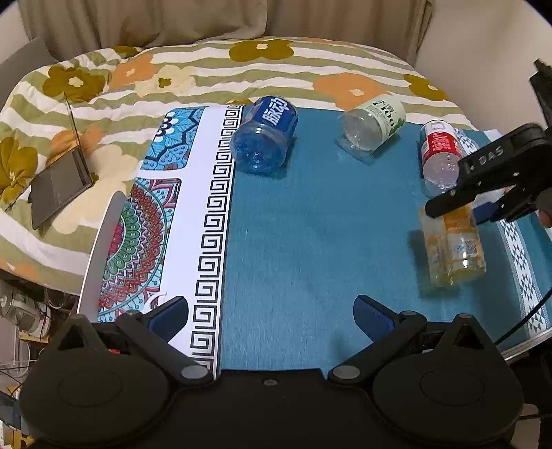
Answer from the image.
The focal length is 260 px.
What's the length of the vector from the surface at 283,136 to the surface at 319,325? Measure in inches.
Approx. 7.7 in

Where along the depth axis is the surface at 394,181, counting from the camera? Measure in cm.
Approx. 30.5 cm

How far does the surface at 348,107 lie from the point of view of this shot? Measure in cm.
Approx. 68.4 cm

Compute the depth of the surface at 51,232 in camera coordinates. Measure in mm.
Approx. 476 mm

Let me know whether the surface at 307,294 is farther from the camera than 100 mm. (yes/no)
Yes

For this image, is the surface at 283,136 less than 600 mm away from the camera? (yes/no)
Yes

